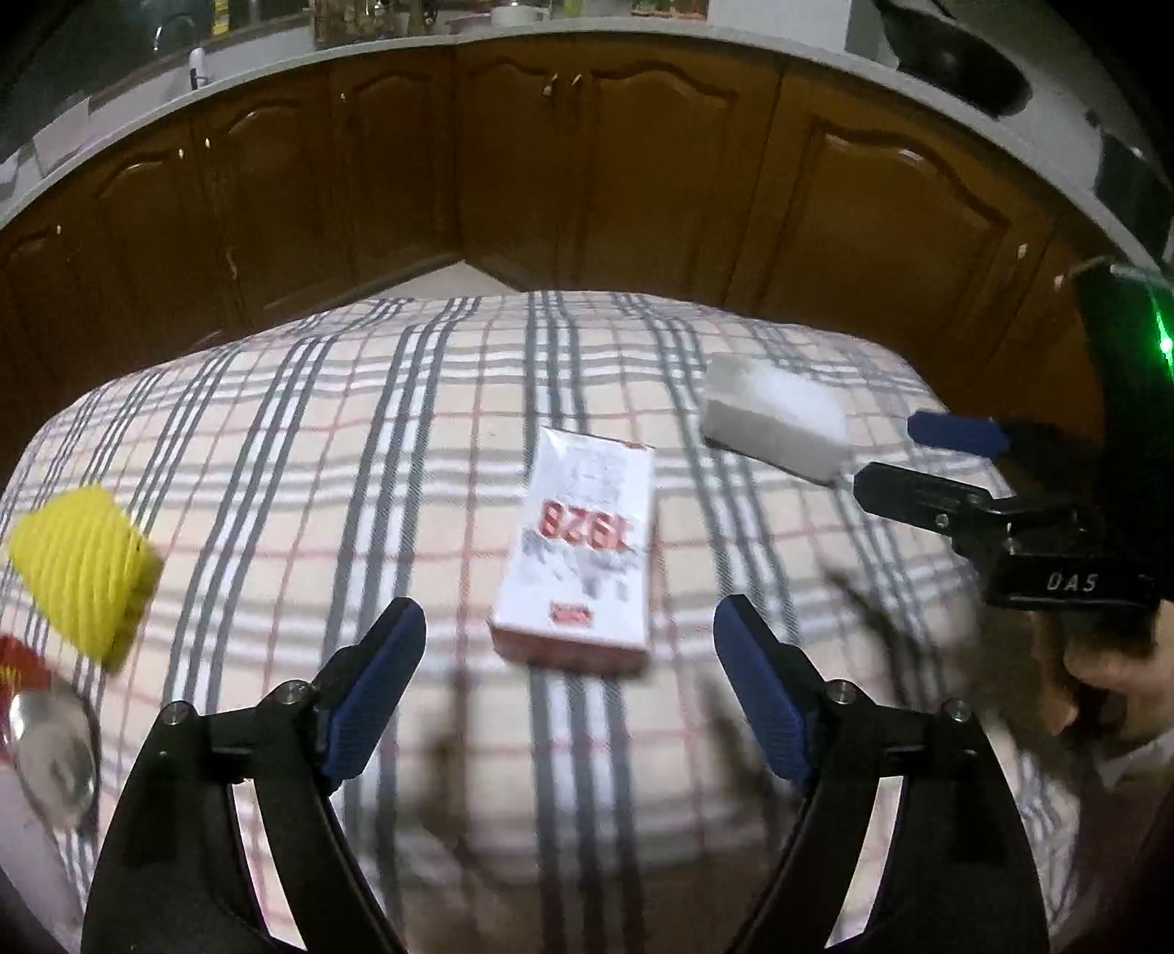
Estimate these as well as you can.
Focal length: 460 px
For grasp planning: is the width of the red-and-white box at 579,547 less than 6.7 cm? Yes.
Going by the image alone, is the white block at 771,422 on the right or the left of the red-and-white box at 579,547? Right.
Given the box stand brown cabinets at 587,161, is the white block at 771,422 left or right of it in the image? Right.
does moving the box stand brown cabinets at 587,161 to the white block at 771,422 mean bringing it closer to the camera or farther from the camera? Closer.
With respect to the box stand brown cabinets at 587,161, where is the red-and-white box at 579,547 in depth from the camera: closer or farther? Closer.
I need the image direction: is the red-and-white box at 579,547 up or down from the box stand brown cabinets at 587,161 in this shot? Down.
